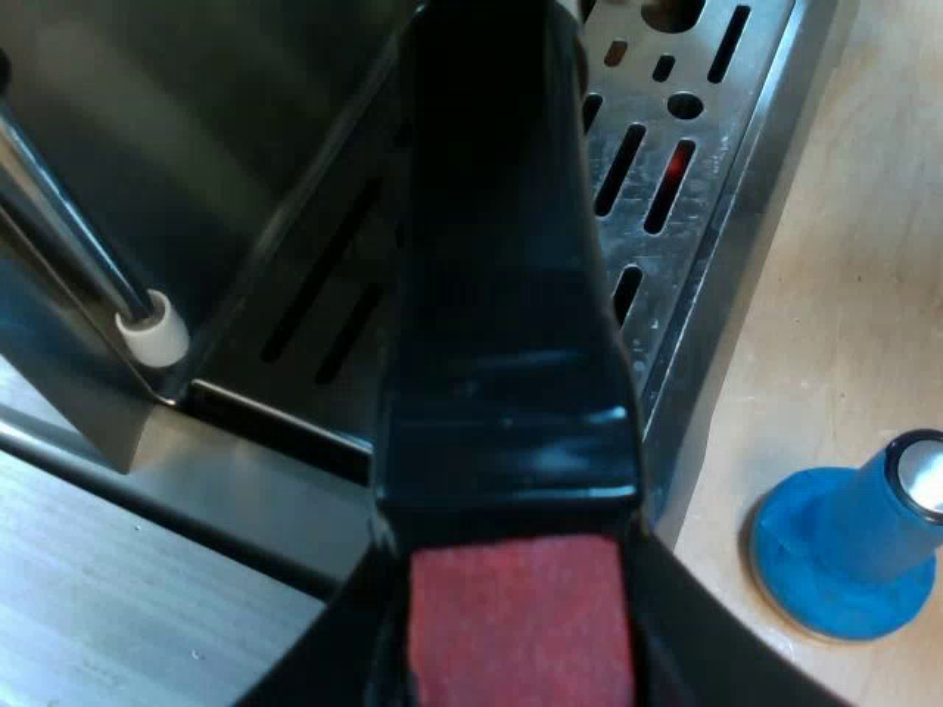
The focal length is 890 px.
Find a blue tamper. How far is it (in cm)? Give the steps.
Pixel: (847, 553)
Opposite edges: (835, 468), (894, 631)
Span in pixels = sqrt((894 - 835)^2 + (631 - 468)^2) = 173 px
Real span: about 4.8 cm
Distance = focal length * real span / span in pixels = 890 * 4.8 / 173 = 24.7 cm
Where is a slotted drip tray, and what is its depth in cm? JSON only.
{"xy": [693, 162], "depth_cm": 26.5}
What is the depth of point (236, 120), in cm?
21.8
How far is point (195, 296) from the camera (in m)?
0.23
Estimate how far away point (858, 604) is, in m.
0.25
